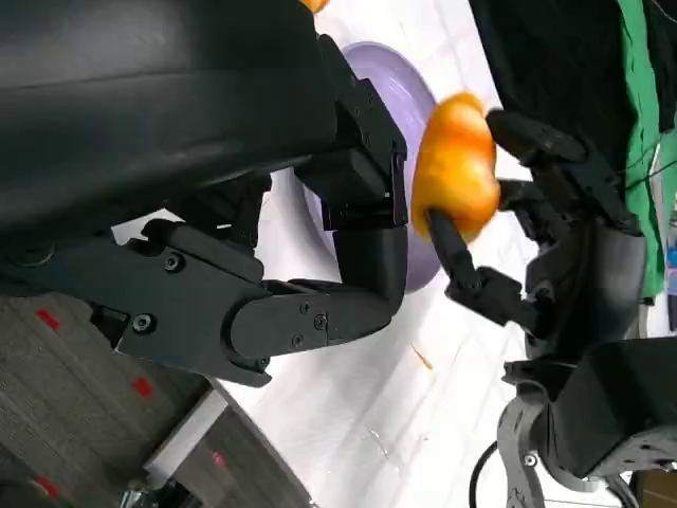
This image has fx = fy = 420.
Guess how far the bread at (456, 169) is from the lens.
A. 12.4 in
B. 6.2 in
C. 8.8 in
D. 4.4 in
C.
Is the camera closer to pixel (328, 433) than to pixel (574, 274)?
A. No
B. Yes
A.
Not the pixel distance, the real one: how far is the bread at (456, 169) from the plate at (387, 70)?
A. 6.9 in
B. 13.2 in
A.
